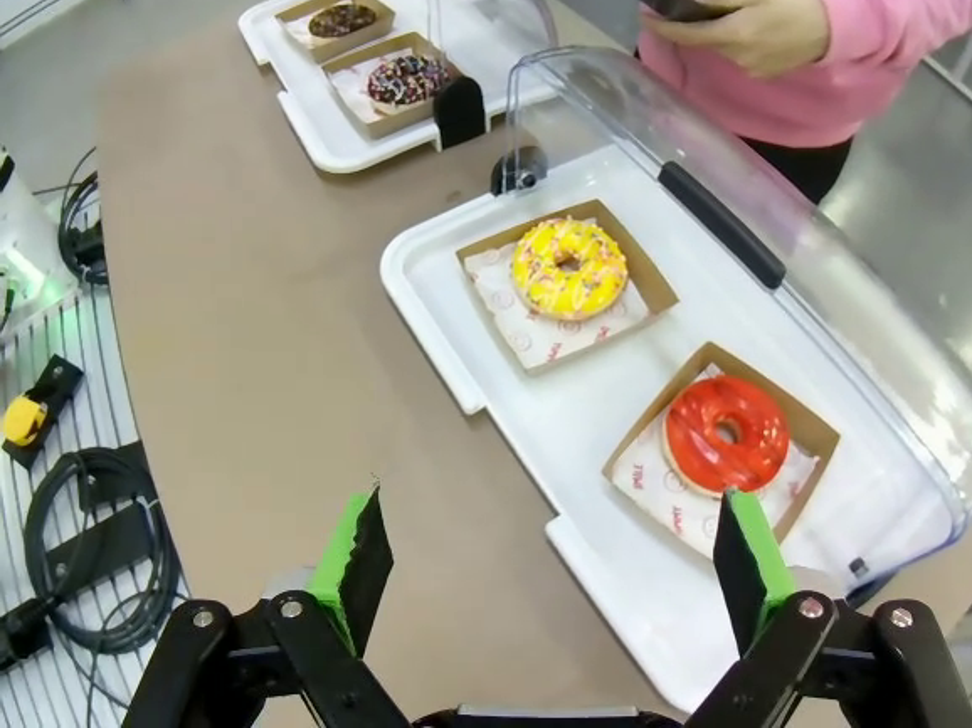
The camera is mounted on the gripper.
Operator: If someone looked at this image through the back of the sheet, on which side of the yellow donut @ (x=569, y=269) would they see the red-glazed donut @ (x=727, y=429), left or right?
[A] right
[B] left
Robot: [B] left
Operator: Were the wrist camera rolled upside down about its lens axis, would the yellow donut @ (x=569, y=269) show up to the left or right of the red-glazed donut @ (x=727, y=429)?
[A] right
[B] left
Robot: [A] right
Operator: To slide the cardboard tray @ (x=327, y=47) toward the centre of the photo, which side of it should you push on, right or left?
[A] left
[B] right
Robot: [A] left
